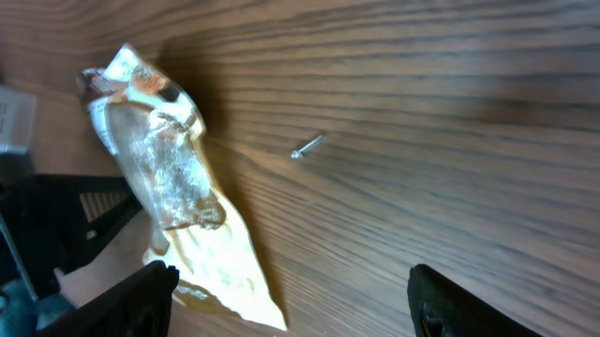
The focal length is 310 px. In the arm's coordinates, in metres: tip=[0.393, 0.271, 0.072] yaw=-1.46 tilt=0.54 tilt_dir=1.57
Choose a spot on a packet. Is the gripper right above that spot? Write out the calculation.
Packet: pixel (146, 120)
Where the gripper would land: (376, 186)
Error right in the image ≈ -0.137 m
Error up in the image ≈ 0.025 m
Image right, in the arm's axes = (cos(yaw), sin(yaw)) = (cos(-1.46), sin(-1.46)) = (0.111, -0.994)
Image up, in the arm's axes = (-sin(yaw), cos(yaw)) = (0.994, 0.111)
Move = error right * image right + error up * image up = -0.137 * (0.111, -0.994) + 0.025 * (0.994, 0.111) = (0.010, 0.139) m
New position = tip + move = (0.393, 0.271) + (0.010, 0.139) = (0.403, 0.410) m
Distance to move = sqrt(0.010^2 + 0.139^2) = 0.139 m
Lined up (within 0.02 m)? 0.139 >= 0.02, so no
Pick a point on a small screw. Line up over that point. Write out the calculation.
Small screw: pixel (298, 153)
Where the gripper would land: (376, 186)
Error right in the image ≈ -0.047 m
Error up in the image ≈ 0.010 m
Image right, in the arm's axes = (cos(yaw), sin(yaw)) = (cos(-1.46), sin(-1.46)) = (0.111, -0.994)
Image up, in the arm's axes = (-sin(yaw), cos(yaw)) = (0.994, 0.111)
Move = error right * image right + error up * image up = -0.047 * (0.111, -0.994) + 0.010 * (0.994, 0.111) = (0.005, 0.048) m
New position = tip + move = (0.393, 0.271) + (0.005, 0.048) = (0.398, 0.319) m
Distance to move = sqrt(0.005^2 + 0.048^2) = 0.048 m
Lined up before the move (within 0.02 m)? 0.048 >= 0.02, so no
